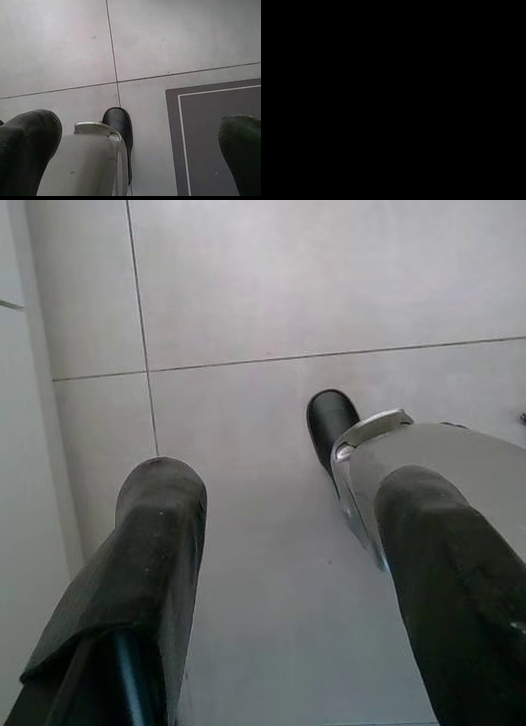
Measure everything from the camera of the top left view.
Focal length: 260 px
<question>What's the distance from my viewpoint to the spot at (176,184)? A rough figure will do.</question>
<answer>61 centimetres</answer>
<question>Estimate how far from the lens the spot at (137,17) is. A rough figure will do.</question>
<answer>60 centimetres</answer>
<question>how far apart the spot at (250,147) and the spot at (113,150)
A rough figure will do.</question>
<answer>15 centimetres</answer>
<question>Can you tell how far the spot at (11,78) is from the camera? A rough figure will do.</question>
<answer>60 centimetres</answer>
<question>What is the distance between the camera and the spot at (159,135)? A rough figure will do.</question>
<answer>61 centimetres</answer>
